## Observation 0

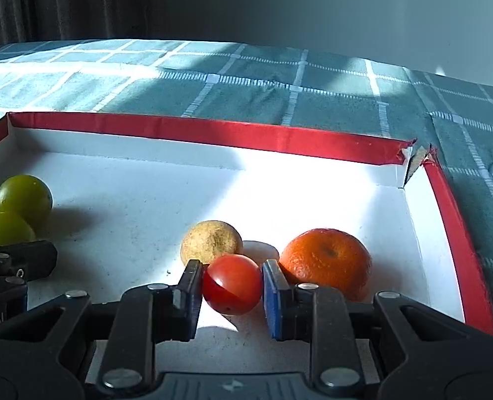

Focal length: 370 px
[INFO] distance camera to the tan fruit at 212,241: 16.8 centimeters
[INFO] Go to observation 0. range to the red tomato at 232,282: 12.8 centimeters
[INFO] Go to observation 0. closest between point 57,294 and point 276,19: point 57,294
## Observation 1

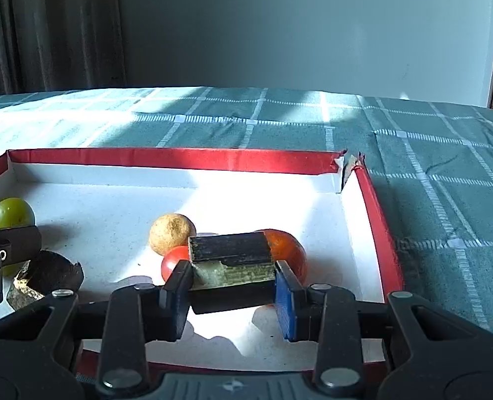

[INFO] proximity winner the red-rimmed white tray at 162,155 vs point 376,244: point 376,244
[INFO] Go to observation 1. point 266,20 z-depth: 100.0 centimeters
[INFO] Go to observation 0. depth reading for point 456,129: 32.9 centimeters
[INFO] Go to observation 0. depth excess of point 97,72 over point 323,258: 24.8 centimeters
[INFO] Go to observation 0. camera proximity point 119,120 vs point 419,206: point 419,206
